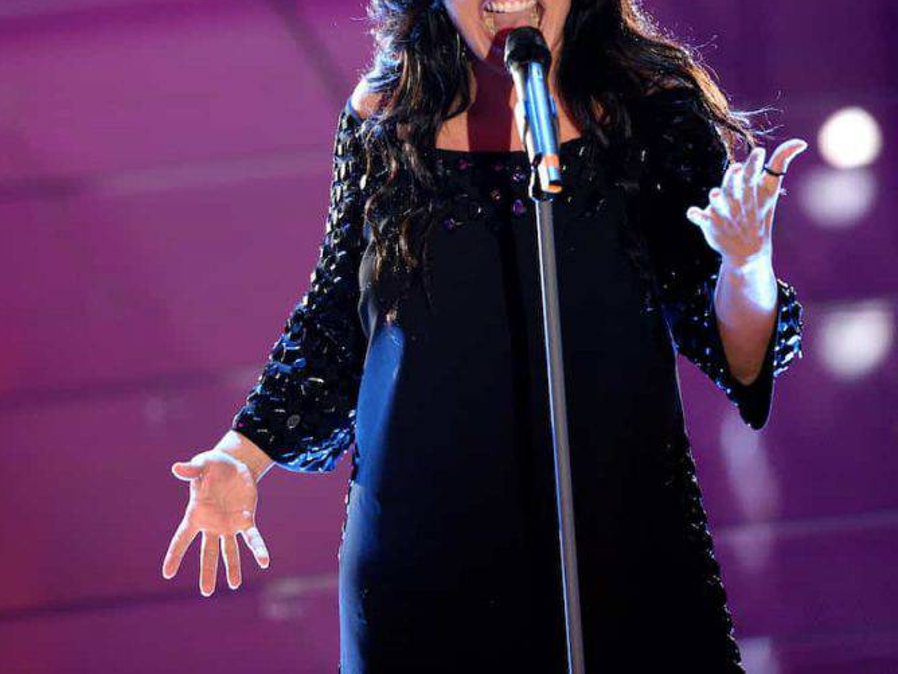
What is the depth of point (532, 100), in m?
9.34
